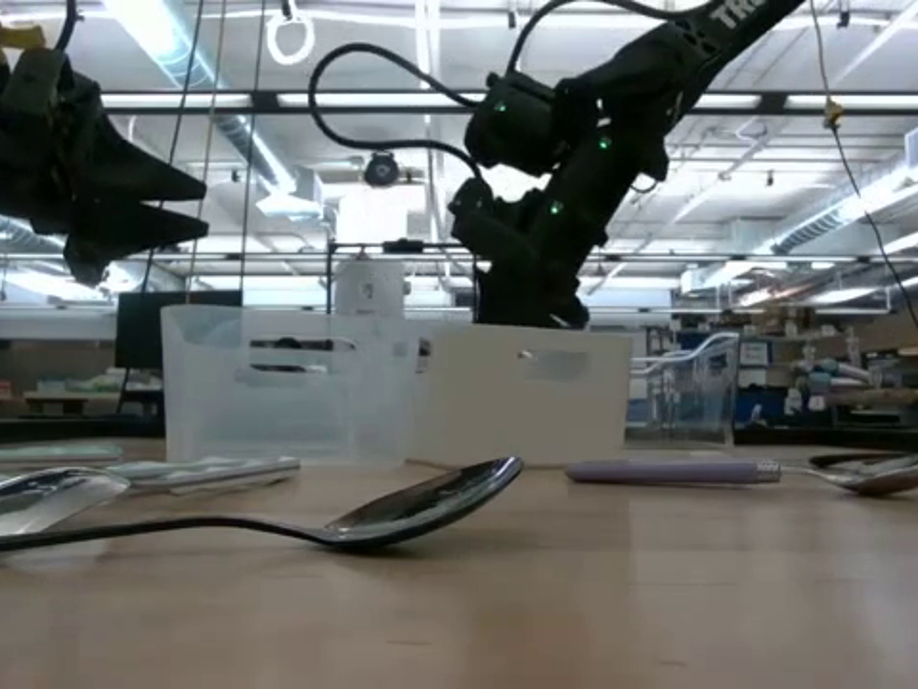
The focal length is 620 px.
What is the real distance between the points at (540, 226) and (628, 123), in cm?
11.1
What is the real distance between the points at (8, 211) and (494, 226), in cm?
30.9
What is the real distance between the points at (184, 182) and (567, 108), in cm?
28.4
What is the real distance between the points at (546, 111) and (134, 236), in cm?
31.4
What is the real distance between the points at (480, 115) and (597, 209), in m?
0.119
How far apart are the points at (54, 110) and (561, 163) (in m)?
0.332
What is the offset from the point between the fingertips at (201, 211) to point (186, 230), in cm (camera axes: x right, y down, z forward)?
-1.7, 1.1, 1.4
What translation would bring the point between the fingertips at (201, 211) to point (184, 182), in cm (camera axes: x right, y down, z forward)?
0.0, -1.3, -2.8
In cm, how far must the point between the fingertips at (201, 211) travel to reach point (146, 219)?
4.6
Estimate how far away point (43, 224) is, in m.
0.408
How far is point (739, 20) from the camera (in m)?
0.449
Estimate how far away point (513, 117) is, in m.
0.478
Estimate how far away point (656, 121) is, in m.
0.473
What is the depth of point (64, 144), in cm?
36.2
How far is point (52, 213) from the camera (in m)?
0.421
